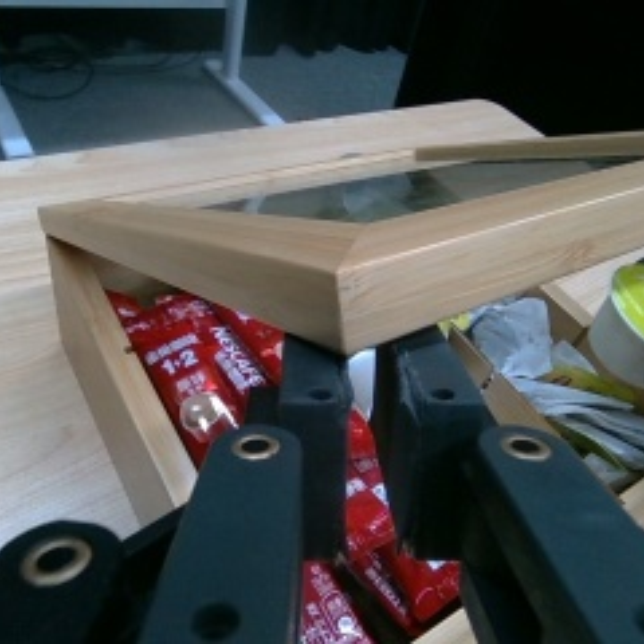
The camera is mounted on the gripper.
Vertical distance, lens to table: 25.3 cm
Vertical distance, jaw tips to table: 17.0 cm
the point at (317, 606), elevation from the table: 7.0 cm
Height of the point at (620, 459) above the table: 6.8 cm
